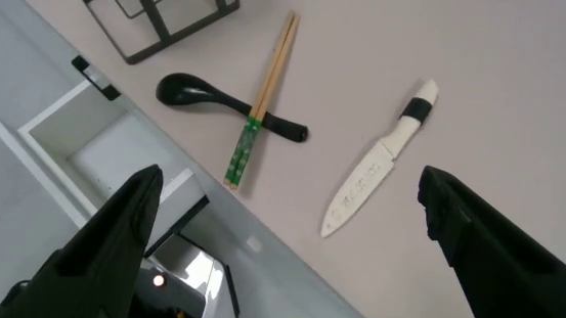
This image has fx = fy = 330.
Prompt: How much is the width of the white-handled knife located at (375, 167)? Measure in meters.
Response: ~0.026 m

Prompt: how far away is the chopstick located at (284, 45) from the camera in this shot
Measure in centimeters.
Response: ~36.2 cm

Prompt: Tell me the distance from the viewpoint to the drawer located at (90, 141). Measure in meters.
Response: ~0.792 m

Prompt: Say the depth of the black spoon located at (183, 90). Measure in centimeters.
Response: ~32.7 cm

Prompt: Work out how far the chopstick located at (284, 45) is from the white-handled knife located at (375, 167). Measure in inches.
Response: ~6.6 in

